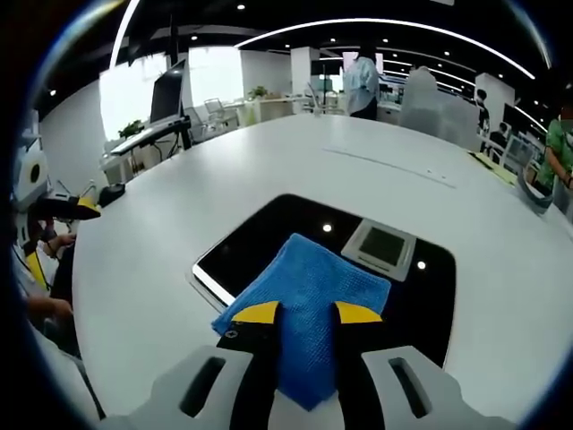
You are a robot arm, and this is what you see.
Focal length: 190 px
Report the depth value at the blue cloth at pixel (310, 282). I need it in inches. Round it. Roughly 5 inches
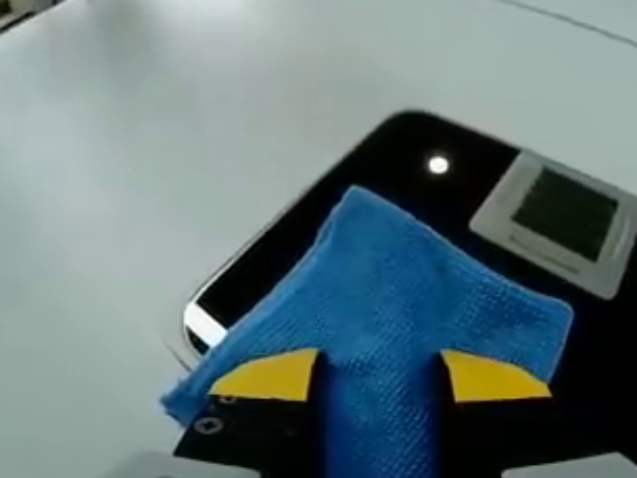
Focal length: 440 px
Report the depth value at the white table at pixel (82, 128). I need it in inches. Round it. Roughly 10 inches
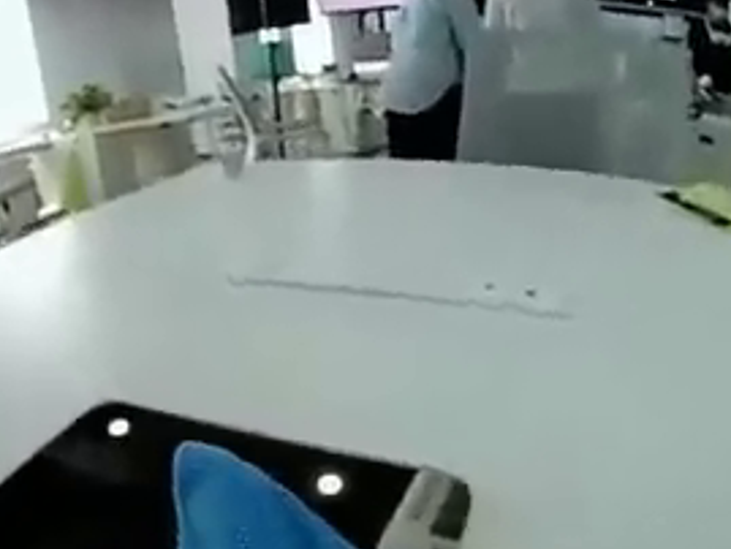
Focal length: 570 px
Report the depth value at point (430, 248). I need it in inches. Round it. Roughly 23 inches
